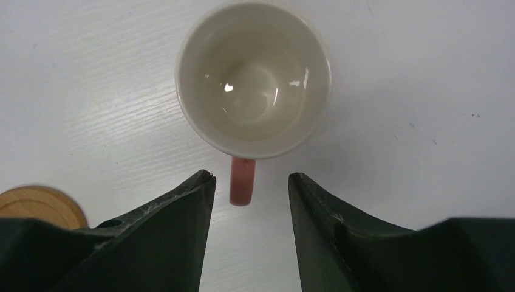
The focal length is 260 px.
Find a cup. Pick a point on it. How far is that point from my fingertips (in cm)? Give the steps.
Where the fingertips would meet: pixel (251, 177), depth ≈ 14.9 cm
Cup: pixel (252, 70), depth ≈ 22.2 cm
Ahead = object depth - fingertip depth = 22.2 - 14.9 = 7.3 cm
Right of the fingertips ≈ 0.0 cm
Down from the fingertips ≈ -8.1 cm
Straight-line distance = √(ahead² + right² + down²) = √(7.3² + 0.0² + (-8.1)²) = 10.9 cm
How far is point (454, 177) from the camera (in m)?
0.26
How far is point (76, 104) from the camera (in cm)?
22.7
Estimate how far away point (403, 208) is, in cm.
25.7
